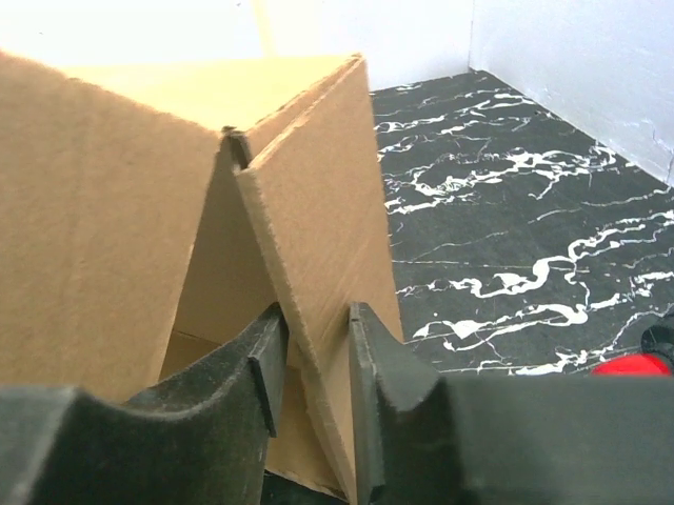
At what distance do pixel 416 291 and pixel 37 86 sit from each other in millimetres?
302

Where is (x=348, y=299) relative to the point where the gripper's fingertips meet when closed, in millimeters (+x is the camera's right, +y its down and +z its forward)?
(10, -4, 0)

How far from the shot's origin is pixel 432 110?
575mm

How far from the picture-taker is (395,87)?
0.643 metres

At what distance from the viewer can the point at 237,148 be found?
0.316ft

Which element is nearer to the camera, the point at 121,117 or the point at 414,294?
the point at 121,117

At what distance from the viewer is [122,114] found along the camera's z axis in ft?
0.243

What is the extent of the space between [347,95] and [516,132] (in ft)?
1.461

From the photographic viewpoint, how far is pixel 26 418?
0.105 feet

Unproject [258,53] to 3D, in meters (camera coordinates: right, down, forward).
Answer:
(-0.106, -0.269, 0.617)

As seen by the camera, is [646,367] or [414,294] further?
[414,294]

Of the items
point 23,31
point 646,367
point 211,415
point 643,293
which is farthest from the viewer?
point 23,31

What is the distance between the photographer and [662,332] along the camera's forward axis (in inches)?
10.22

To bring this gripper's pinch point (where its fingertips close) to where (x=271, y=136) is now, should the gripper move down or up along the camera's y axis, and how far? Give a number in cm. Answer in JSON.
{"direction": "up", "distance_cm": 4.5}

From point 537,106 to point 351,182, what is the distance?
0.509 meters

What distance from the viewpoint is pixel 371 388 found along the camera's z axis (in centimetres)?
7.8

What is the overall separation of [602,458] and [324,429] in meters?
0.133

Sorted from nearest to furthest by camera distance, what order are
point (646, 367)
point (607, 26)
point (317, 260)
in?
1. point (317, 260)
2. point (646, 367)
3. point (607, 26)

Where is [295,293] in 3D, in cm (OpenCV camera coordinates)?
(-1.1, 1.0, 11.7)

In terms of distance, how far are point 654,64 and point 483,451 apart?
1.669ft

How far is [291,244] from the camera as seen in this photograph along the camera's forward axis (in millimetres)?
113

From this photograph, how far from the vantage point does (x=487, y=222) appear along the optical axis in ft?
1.312

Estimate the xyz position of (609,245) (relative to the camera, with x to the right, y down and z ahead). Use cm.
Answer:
(22.0, -0.5, 36.5)

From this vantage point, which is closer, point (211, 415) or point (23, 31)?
point (211, 415)

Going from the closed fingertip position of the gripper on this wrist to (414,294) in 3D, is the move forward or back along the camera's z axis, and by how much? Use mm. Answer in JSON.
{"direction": "forward", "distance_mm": 194}

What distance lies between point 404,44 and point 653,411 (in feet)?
2.329

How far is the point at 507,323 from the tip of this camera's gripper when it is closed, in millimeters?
209
